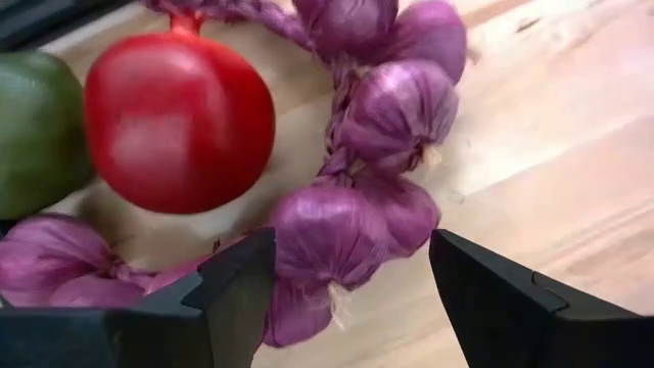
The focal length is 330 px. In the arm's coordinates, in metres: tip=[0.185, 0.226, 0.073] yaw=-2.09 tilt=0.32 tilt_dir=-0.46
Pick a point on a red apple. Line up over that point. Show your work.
Red apple: at (180, 121)
Going straight down, the gripper lands at: (357, 236)
Error right in the picture ~ -0.065 m
Error up in the picture ~ 0.043 m
Picture right, in the arm's axes = (cos(yaw), sin(yaw)) = (cos(-2.09), sin(-2.09)) = (-0.496, -0.868)
Picture up, in the arm's axes = (-sin(yaw), cos(yaw)) = (0.868, -0.496)
Move = error right * picture right + error up * picture up = -0.065 * (-0.496, -0.868) + 0.043 * (0.868, -0.496) = (0.070, 0.035) m
Target = tip + move = (0.185, 0.226) + (0.070, 0.035) = (0.255, 0.261) m
Distance to move = sqrt(0.070**2 + 0.035**2) = 0.078 m
Lined up to begin with (within 0.02 m)? 0.078 >= 0.02, so no
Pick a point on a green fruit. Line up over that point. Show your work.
Green fruit: at (37, 129)
Going straight down, the gripper lands at: (357, 236)
Error right in the picture ~ -0.140 m
Error up in the picture ~ 0.044 m
Picture right, in the arm's axes = (cos(yaw), sin(yaw)) = (cos(-2.09), sin(-2.09)) = (-0.496, -0.868)
Picture up, in the arm's axes = (-sin(yaw), cos(yaw)) = (0.868, -0.496)
Move = error right * picture right + error up * picture up = -0.140 * (-0.496, -0.868) + 0.044 * (0.868, -0.496) = (0.108, 0.100) m
Target = tip + move = (0.185, 0.226) + (0.108, 0.100) = (0.293, 0.326) m
Distance to move = sqrt(0.108**2 + 0.100**2) = 0.147 m
Lined up to begin with (within 0.02 m)? 0.147 >= 0.02, so no
